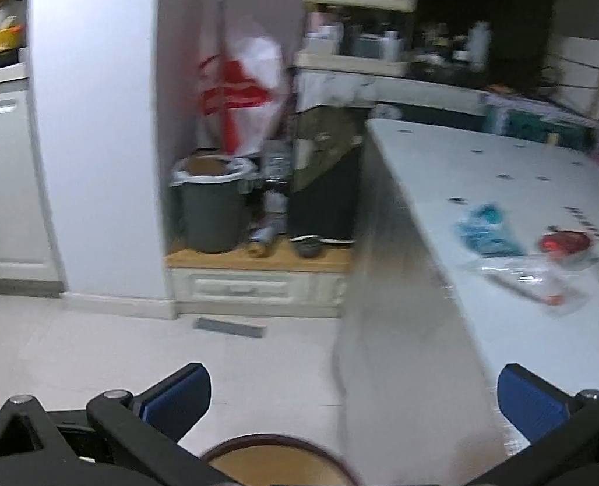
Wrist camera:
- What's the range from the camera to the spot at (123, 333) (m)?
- 1.43 metres
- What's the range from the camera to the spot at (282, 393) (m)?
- 1.25 metres
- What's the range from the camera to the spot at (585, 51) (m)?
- 1.20 metres
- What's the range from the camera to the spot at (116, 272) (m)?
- 1.43 metres
